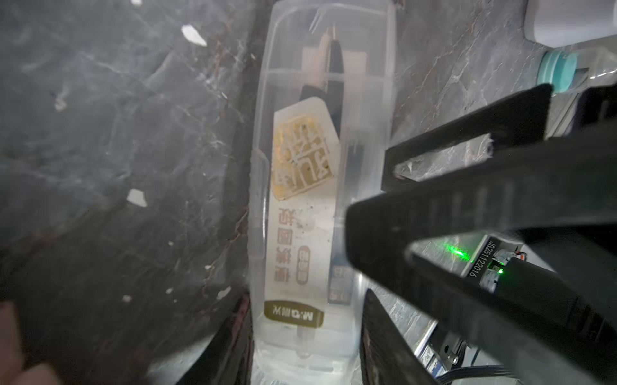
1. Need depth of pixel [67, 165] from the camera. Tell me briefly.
5.8 cm, roughly.
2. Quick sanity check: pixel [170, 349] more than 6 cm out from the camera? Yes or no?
Yes.
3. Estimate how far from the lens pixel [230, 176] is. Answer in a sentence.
Its depth is about 8.0 cm.
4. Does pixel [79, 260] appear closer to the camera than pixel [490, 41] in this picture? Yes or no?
Yes.
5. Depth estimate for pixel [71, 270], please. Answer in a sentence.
The depth is 6.2 cm.
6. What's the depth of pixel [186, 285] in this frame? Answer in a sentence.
I'd say 8.0 cm.
